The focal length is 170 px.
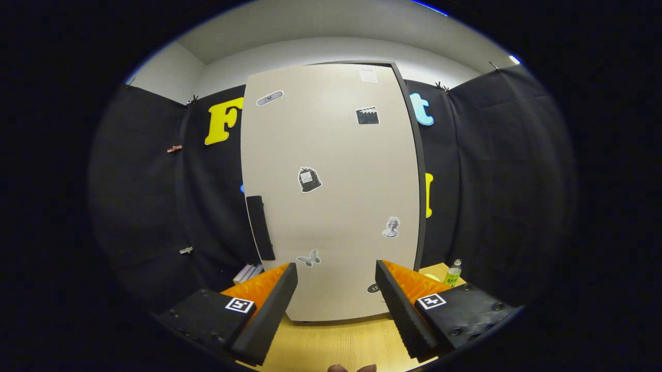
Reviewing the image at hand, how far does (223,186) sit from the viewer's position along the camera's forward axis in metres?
0.789

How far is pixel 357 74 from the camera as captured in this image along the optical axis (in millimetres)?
279

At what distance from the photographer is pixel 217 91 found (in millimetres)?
735

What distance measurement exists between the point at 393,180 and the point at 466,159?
36.75 inches

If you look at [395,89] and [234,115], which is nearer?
[395,89]

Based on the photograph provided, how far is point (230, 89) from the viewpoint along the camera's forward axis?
72.7cm

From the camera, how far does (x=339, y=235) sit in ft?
1.059

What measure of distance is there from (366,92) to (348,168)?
0.191 meters

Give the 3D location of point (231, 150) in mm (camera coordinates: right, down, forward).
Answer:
(-563, -265, 780)

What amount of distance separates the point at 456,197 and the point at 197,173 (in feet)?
5.324

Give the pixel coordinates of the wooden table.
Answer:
[331,343]

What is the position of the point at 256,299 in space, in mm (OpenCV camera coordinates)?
(-50, 78, 78)

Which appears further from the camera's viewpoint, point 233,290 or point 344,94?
point 344,94

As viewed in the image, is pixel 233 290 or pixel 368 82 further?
pixel 368 82

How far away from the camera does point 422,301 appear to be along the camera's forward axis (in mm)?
65

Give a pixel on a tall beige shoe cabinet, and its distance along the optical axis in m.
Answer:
(336, 155), 0.303 m

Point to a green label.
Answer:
[451,280]

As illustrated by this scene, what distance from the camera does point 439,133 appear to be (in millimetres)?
874

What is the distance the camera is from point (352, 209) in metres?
0.316

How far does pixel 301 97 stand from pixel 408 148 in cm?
24.4

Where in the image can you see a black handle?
(260, 227)
